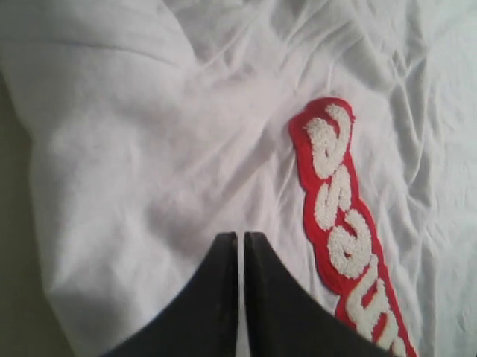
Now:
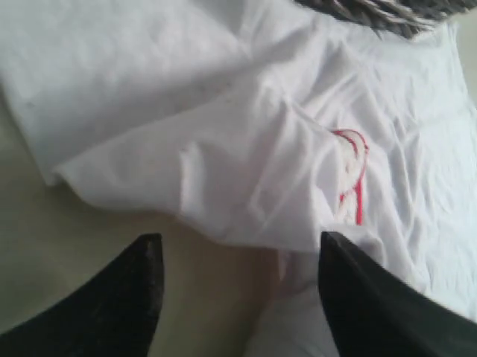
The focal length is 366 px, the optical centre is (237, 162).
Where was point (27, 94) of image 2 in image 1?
out of view
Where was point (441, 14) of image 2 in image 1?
out of view
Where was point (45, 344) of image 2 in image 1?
on the gripper
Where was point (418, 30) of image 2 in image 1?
out of view
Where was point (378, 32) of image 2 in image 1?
out of view
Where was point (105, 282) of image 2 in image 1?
on the gripper
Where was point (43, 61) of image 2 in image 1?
out of view
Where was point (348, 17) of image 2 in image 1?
out of view
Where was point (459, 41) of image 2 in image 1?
out of view
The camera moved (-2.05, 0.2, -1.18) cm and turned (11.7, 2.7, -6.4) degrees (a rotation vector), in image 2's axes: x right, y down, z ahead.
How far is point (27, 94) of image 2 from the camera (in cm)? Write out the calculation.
Match in image 1: out of view, so can't triangulate
Depth by eye ≈ 12.2 cm
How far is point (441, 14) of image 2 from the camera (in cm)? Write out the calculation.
Match in image 1: out of view, so can't triangulate
Depth by eye ≈ 30.6 cm
